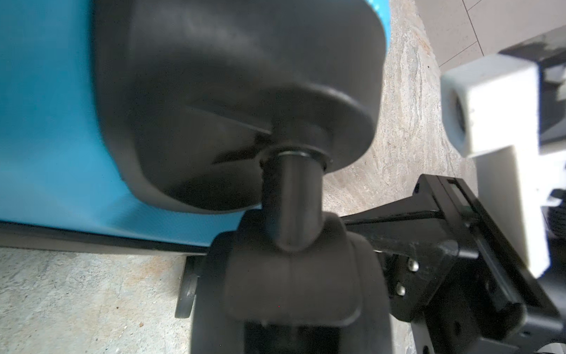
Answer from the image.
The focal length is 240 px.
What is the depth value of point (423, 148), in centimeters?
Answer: About 42.3 centimeters from the camera.
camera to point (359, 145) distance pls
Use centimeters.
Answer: Depth: 6.7 centimeters.
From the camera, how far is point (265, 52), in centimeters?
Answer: I'd say 4.9 centimeters.
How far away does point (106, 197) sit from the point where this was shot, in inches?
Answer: I'd say 2.9 inches.
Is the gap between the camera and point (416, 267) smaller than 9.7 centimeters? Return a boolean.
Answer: false
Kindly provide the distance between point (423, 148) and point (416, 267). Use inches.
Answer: 13.9 inches
